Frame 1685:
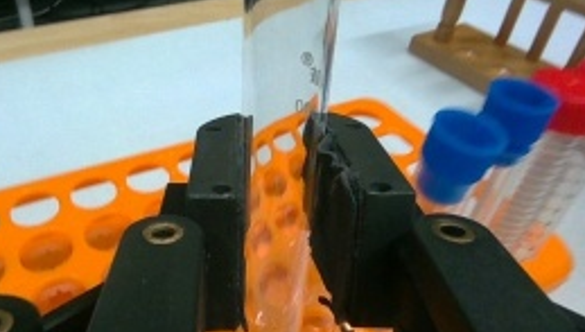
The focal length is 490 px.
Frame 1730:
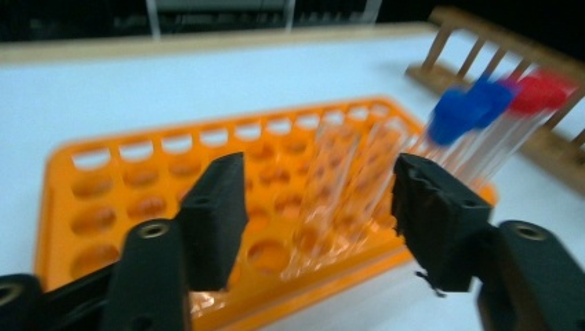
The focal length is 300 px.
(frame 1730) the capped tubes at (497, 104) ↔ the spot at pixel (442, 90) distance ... 0.277 m
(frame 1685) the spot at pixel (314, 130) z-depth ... 0.075 m
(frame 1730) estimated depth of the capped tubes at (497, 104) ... 0.118 m
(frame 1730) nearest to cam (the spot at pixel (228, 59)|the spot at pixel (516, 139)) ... the spot at pixel (516, 139)
